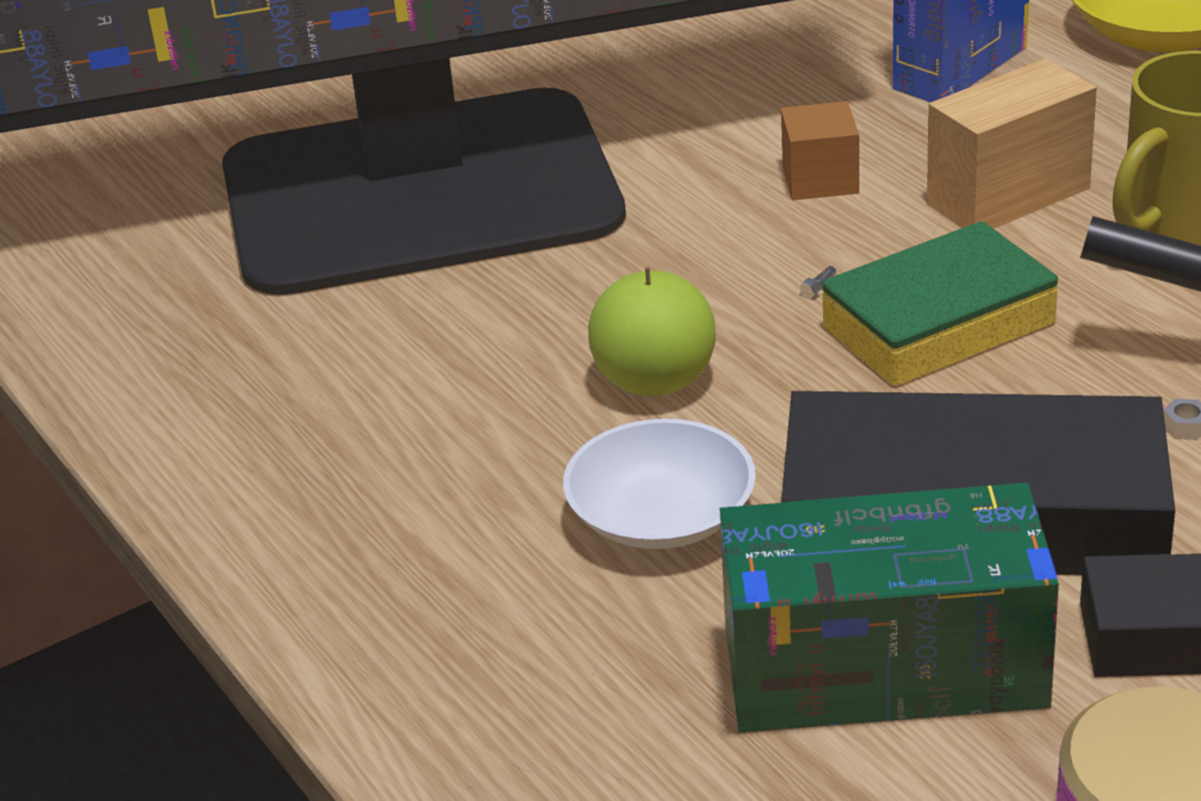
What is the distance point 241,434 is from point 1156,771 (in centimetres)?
50.2

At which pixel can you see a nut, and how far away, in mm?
(1183, 418), 1118 mm

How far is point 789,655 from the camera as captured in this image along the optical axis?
957mm

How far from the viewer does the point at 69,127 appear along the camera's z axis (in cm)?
145.1

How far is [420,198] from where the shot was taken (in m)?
1.333

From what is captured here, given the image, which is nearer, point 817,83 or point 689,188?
point 689,188

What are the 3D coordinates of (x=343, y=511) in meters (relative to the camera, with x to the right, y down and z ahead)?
(-0.124, 0.054, 1.122)

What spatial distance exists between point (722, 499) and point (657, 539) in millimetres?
58

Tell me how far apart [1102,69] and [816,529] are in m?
0.555

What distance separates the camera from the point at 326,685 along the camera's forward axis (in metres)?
1.025

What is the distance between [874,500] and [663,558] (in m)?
0.128

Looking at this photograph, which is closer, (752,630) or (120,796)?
(752,630)

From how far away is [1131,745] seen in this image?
91.3 cm

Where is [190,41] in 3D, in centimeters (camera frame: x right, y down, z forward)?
(-22.4, -19.6, 126.6)

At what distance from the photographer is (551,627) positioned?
104.5cm

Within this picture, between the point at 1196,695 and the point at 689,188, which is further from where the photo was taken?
the point at 689,188

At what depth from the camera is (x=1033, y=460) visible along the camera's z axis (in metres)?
1.053

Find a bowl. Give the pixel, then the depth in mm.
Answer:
(658, 482), 1117 mm

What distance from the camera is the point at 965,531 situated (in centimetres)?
96.9
